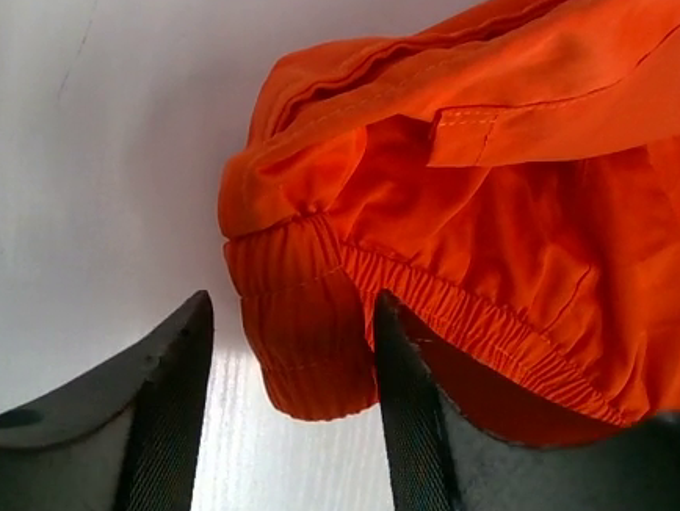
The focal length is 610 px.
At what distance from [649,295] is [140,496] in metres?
0.223

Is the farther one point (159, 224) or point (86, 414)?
point (159, 224)

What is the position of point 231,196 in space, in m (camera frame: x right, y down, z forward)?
(-0.026, -0.014, 0.140)

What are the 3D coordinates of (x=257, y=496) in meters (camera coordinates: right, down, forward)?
(-0.027, 0.076, 0.196)

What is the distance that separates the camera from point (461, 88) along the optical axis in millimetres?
159

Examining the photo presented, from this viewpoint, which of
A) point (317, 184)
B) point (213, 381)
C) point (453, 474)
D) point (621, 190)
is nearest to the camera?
point (453, 474)

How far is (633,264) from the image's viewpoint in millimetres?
246

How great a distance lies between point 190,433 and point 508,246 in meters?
0.148

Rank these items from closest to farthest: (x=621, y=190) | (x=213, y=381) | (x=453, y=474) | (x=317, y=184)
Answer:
(x=453, y=474)
(x=317, y=184)
(x=213, y=381)
(x=621, y=190)

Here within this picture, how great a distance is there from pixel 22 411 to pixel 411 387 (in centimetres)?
5.9

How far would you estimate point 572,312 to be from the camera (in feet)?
0.786

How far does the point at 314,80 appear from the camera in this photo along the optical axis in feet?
0.502

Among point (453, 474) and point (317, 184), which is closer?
point (453, 474)

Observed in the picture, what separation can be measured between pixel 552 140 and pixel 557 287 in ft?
0.215

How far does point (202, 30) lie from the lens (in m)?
0.191

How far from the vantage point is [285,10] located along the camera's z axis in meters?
0.207

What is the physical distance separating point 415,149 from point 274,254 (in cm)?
8.7

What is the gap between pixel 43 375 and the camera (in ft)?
0.539

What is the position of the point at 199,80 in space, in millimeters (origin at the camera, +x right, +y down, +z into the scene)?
(-45, -55, 190)

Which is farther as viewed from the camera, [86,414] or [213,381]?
[213,381]

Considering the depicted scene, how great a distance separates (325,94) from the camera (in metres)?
0.153

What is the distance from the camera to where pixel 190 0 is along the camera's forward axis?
0.618ft

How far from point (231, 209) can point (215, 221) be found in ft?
0.177
